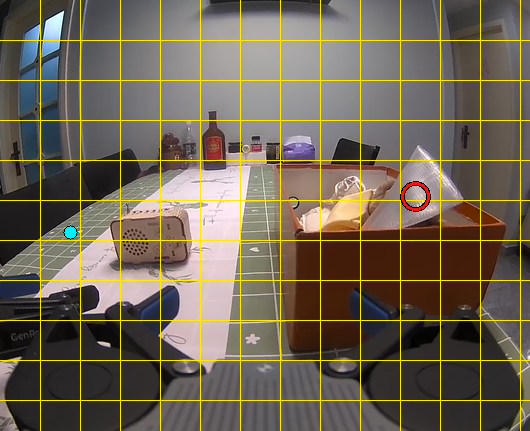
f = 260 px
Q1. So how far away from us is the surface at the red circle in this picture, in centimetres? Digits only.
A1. 18.2

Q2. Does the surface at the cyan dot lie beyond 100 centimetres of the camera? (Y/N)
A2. N

